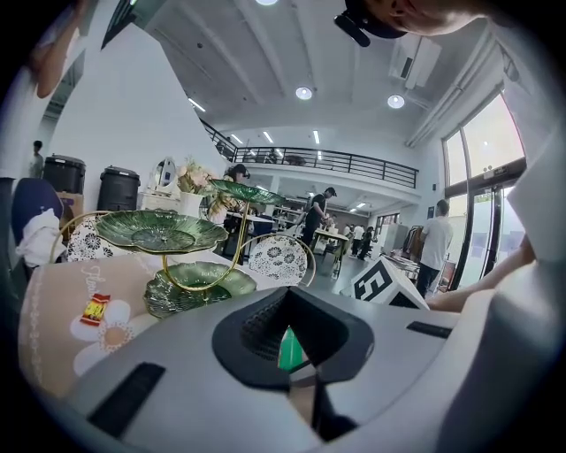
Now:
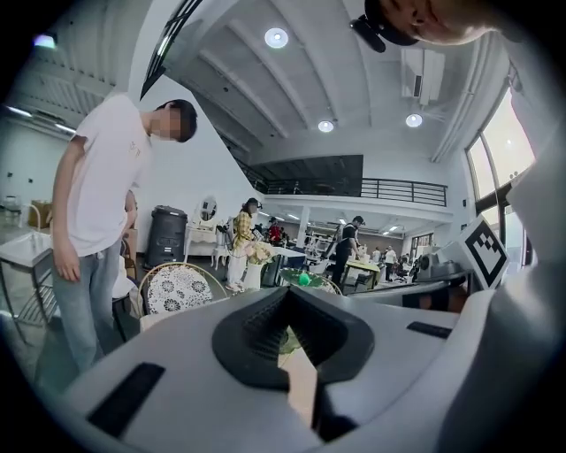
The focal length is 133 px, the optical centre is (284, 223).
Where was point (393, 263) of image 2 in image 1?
[360, 239]
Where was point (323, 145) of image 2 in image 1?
[298, 114]
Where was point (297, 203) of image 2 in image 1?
[267, 172]
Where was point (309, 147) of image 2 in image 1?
[284, 114]
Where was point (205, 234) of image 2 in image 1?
[161, 201]
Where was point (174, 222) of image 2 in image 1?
[124, 184]
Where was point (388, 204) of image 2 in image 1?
[359, 180]
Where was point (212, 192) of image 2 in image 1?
[171, 153]
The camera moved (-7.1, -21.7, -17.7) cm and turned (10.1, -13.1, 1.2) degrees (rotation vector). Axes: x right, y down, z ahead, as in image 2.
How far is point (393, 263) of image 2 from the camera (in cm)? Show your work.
In image 1: (360, 239)
Lens distortion: too large to triangulate
Estimated depth ≈ 447.5 cm
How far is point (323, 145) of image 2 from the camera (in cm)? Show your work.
In image 1: (298, 114)
Lens distortion: too large to triangulate
Estimated depth ≈ 475.8 cm
